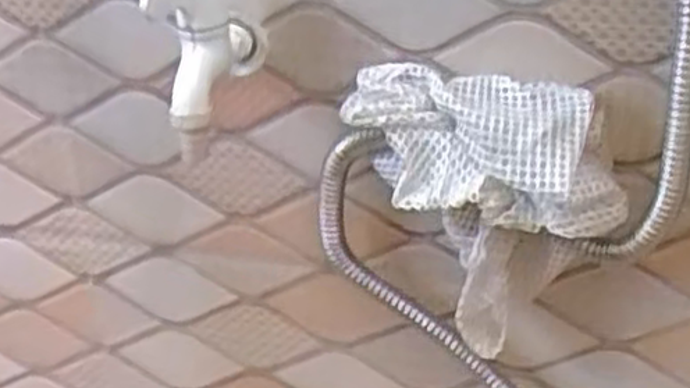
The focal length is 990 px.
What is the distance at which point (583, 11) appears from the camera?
0.506m

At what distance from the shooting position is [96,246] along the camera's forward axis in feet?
2.280

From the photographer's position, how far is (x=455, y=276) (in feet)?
2.001

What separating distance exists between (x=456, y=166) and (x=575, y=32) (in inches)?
3.76

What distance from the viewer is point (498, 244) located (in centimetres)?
54.9

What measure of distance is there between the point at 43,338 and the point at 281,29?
325 mm

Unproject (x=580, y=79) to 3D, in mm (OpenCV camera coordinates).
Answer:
(128, -62, 526)

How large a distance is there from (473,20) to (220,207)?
0.215 meters

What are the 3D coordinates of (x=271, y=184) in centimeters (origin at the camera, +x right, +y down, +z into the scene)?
(-4.5, -0.6, 62.1)

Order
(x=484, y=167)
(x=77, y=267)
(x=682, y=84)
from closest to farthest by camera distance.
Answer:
(x=682, y=84)
(x=484, y=167)
(x=77, y=267)

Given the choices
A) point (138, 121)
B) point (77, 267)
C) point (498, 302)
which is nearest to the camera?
point (498, 302)

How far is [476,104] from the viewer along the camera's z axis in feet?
1.680

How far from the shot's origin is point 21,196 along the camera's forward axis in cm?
69.3

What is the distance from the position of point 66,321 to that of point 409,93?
342 mm

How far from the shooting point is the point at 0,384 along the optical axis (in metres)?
0.786

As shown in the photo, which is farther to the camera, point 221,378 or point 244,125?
point 221,378

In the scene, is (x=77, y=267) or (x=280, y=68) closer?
(x=280, y=68)

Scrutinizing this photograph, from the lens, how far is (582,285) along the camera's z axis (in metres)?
0.584

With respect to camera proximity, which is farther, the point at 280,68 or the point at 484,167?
the point at 280,68

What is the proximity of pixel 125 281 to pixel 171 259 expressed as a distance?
44 millimetres

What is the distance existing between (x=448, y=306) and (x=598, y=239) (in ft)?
0.439

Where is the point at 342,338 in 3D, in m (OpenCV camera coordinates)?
(-0.001, 0.094, 0.658)

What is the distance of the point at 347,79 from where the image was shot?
573 millimetres
